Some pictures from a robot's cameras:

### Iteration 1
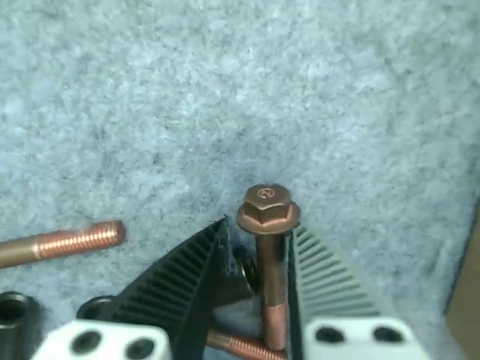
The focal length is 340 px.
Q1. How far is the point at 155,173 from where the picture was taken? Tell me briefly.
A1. 0.115 m or so.

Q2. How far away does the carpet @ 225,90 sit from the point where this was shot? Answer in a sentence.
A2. I'd estimate 0.103 m.


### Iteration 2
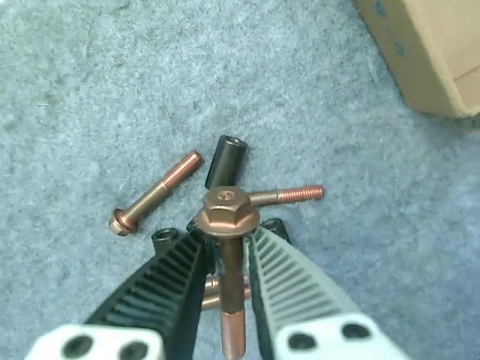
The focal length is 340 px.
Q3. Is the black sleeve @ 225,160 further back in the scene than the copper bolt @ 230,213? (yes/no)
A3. yes

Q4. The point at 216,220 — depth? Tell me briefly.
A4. 0.107 m or so.

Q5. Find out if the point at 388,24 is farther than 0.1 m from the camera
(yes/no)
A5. yes


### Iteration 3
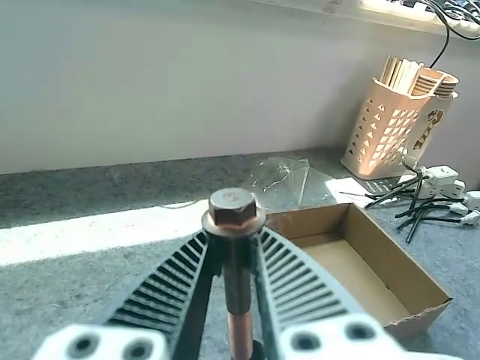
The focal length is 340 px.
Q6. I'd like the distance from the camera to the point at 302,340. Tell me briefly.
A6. About 0.077 m from the camera.

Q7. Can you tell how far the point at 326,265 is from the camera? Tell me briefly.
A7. Estimated at 0.398 m.

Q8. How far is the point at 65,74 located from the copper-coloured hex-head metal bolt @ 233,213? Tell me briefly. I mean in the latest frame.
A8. About 0.380 m apart.


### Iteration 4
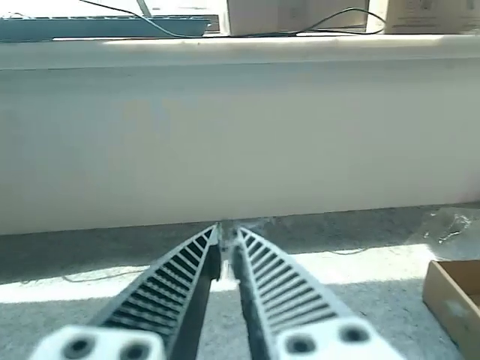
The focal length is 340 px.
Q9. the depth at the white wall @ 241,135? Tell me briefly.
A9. Looks like 0.497 m.

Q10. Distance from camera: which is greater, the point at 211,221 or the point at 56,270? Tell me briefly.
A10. Looks like the point at 211,221.

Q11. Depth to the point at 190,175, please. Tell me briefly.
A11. 0.512 m.


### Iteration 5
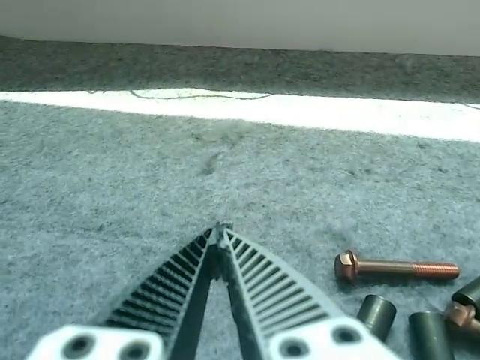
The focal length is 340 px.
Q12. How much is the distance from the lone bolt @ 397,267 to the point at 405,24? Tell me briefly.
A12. About 0.316 m, straight-line.

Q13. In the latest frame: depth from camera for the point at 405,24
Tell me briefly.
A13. Estimated at 0.397 m.

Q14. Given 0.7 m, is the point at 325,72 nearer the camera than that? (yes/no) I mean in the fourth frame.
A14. yes


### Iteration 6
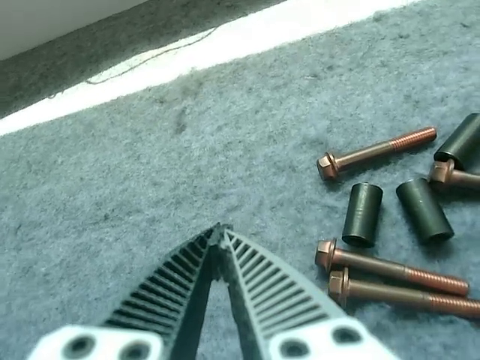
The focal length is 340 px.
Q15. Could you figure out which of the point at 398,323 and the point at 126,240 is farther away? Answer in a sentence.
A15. I'd go with the point at 126,240.

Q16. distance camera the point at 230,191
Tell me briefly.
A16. About 0.243 m.

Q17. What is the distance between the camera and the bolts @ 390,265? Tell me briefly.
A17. Roughly 0.180 m.

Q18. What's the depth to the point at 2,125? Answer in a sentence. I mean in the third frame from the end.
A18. It's roughly 0.452 m from the lens.

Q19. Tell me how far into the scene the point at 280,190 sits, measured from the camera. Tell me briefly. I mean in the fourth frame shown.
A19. Approximately 0.537 m.

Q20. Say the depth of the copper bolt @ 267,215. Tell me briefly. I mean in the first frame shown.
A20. Looks like 0.100 m.

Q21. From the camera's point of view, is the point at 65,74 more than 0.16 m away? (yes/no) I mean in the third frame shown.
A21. yes

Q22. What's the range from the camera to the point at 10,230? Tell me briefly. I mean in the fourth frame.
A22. 0.513 m, roughly.

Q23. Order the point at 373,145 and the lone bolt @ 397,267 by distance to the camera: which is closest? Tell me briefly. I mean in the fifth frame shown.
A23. The lone bolt @ 397,267, I think.

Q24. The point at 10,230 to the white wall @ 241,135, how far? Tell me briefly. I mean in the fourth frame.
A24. Around 0.378 m.

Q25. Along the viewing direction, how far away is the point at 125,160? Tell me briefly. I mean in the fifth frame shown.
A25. 0.297 m or so.

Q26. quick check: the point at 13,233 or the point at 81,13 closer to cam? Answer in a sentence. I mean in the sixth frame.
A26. The point at 13,233 is nearer the lens.

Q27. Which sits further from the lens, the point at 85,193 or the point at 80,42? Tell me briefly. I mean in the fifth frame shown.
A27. Farther: the point at 80,42

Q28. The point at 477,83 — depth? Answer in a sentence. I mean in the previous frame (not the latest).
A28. It's roughly 0.366 m from the lens.

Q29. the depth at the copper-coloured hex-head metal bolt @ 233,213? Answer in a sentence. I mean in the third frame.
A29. The camera is 0.108 m from the copper-coloured hex-head metal bolt @ 233,213.

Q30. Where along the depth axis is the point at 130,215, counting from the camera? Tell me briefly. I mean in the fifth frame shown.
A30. 0.255 m, roughly.

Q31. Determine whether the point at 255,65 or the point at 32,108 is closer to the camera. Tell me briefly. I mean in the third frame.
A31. the point at 32,108

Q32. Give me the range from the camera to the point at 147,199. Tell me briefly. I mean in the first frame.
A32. Around 0.119 m.

